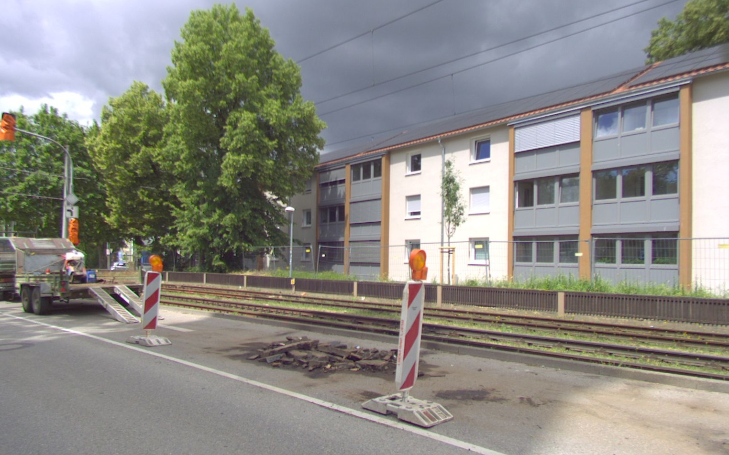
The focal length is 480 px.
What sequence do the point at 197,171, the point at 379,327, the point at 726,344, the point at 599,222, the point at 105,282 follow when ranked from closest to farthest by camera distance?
the point at 726,344 < the point at 379,327 < the point at 105,282 < the point at 599,222 < the point at 197,171

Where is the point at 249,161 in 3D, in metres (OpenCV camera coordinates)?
(-6.76, -3.76, 27.87)

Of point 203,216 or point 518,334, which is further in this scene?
point 203,216

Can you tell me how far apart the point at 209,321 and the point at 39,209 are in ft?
121

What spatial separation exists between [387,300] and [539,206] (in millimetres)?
9333

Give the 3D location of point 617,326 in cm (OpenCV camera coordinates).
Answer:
(588, 226, 1131)

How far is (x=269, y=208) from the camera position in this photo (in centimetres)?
3093

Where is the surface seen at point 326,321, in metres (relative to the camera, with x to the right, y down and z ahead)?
(-0.87, 2.10, 10.83)

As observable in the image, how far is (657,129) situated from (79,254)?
21166 mm

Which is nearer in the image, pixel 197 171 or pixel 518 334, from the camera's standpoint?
pixel 518 334

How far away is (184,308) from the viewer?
506 inches

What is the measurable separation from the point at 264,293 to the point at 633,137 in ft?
55.3

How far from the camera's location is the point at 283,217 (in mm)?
31758

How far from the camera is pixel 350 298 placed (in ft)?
61.6

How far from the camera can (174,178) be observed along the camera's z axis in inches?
1341

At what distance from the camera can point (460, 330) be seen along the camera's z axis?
1033cm

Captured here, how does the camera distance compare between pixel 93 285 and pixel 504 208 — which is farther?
pixel 504 208

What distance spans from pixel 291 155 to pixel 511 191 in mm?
14269

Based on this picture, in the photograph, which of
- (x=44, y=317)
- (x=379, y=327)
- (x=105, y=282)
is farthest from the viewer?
(x=105, y=282)

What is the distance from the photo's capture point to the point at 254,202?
30750mm

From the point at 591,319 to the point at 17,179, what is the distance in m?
43.7

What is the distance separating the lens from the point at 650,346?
9.00 meters

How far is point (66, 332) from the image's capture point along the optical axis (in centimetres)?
934
